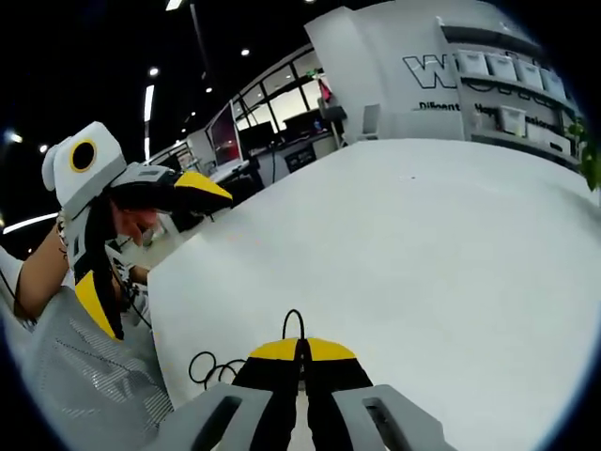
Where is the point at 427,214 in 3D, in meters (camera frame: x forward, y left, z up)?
(0.276, -0.203, 0.041)

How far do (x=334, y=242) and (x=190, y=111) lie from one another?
5.029 m

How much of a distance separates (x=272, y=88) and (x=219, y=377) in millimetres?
4465

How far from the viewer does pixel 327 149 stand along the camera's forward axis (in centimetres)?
230.9

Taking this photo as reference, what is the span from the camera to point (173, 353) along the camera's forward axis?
19.3 centimetres

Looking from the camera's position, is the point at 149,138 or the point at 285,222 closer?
the point at 285,222

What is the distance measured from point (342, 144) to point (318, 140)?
362 mm

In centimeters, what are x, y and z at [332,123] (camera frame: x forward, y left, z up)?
(223.2, -38.8, 150.0)

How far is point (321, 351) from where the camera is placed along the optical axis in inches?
3.36

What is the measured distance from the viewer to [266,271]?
0.946 feet

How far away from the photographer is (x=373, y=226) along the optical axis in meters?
0.298

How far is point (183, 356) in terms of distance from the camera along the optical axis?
0.613 ft

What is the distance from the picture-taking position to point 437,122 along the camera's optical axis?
2.614 ft

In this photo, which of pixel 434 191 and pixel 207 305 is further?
pixel 434 191

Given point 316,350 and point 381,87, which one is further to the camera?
point 381,87

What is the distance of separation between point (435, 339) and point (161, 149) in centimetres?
605.1

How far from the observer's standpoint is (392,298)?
0.602ft
